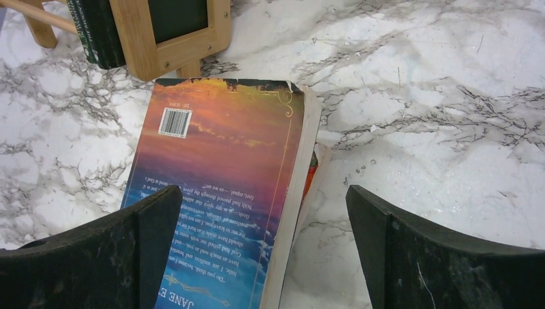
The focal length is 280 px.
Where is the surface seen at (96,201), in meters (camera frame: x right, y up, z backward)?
(-0.264, -0.066, -0.410)

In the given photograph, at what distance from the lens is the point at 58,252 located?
0.065 metres

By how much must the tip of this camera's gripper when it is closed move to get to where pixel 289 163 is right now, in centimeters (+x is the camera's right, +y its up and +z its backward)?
(1.7, 1.4, -3.3)

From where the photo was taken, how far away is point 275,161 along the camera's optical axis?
186mm

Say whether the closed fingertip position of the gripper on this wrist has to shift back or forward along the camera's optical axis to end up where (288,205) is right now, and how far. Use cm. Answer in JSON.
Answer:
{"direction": "forward", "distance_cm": 3.6}

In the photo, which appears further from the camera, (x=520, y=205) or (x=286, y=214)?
(x=520, y=205)

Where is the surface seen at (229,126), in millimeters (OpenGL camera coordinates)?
(-33, 22, -204)

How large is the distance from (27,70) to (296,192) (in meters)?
0.595

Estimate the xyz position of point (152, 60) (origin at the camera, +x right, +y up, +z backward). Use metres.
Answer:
(-0.124, 0.097, -0.280)

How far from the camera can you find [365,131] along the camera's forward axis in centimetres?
30.8

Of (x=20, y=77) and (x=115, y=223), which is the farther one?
(x=20, y=77)

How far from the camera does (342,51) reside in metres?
0.331

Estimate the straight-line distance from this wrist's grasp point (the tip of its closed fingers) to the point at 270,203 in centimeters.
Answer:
3.5

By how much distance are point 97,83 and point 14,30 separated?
273 millimetres

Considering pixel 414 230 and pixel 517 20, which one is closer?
pixel 414 230

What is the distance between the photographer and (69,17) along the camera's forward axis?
49.8cm

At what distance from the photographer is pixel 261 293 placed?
170 mm

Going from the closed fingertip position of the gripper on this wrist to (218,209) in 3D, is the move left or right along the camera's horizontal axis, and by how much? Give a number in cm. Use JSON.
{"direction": "left", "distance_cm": 3.3}

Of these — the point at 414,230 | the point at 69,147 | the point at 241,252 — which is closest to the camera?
the point at 414,230

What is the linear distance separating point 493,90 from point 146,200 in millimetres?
327

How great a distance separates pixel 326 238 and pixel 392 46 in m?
0.228

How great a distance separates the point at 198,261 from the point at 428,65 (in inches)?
11.73

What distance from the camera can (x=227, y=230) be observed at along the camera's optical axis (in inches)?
7.50

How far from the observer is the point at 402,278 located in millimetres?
87

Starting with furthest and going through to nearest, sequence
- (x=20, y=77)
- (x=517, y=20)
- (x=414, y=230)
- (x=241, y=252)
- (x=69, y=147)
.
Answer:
(x=20, y=77) → (x=69, y=147) → (x=517, y=20) → (x=241, y=252) → (x=414, y=230)

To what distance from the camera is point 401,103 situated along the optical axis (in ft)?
0.988

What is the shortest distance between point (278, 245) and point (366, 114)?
0.195 metres
